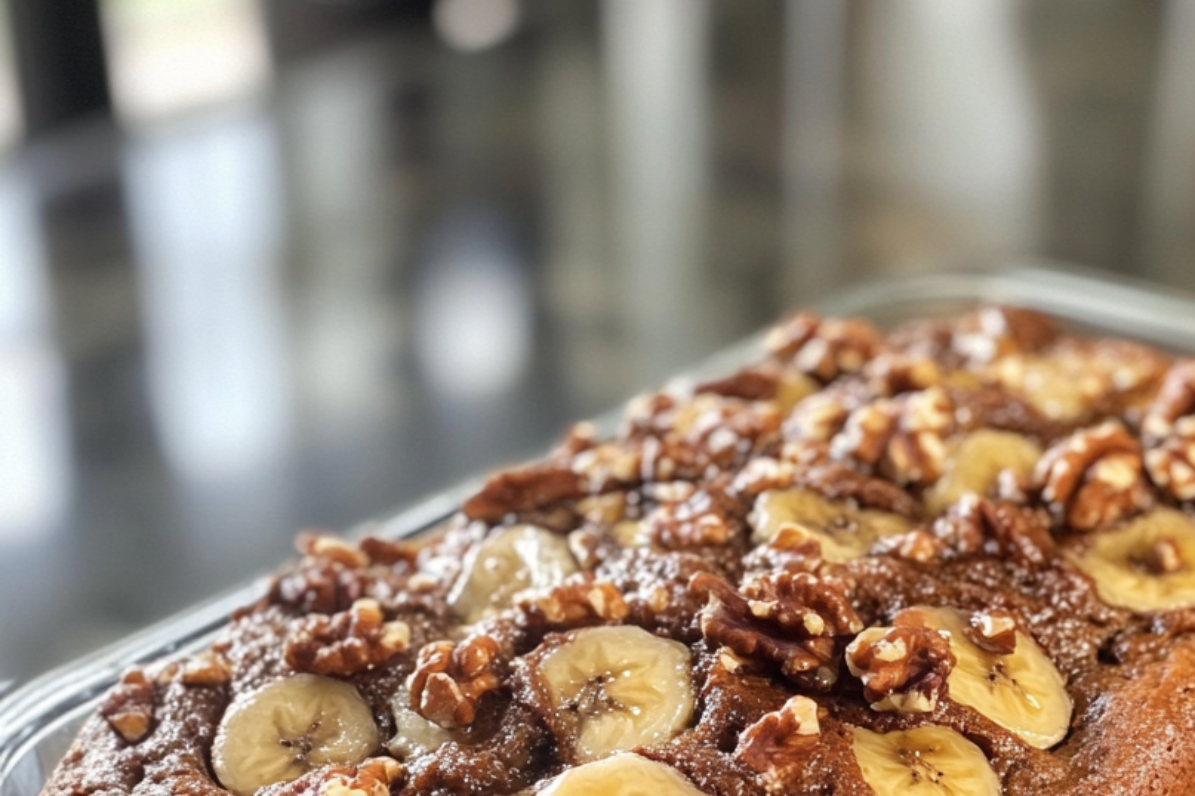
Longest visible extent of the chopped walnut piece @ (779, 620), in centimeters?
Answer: 2.4
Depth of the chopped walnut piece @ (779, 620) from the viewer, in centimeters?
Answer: 39.8
